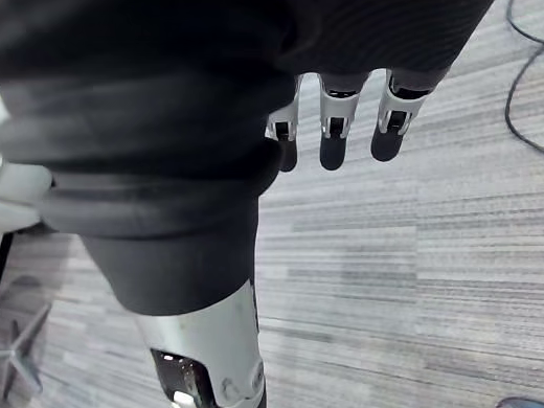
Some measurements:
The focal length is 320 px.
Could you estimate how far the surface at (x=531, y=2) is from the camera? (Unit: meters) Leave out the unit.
0.613
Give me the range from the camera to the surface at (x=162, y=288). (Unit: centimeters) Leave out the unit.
6.5
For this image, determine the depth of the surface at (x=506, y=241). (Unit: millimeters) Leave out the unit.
501
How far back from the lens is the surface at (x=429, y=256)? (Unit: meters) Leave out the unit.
0.555
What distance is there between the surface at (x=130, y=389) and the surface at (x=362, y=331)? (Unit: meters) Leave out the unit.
0.726
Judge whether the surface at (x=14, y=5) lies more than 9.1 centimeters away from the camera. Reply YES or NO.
NO
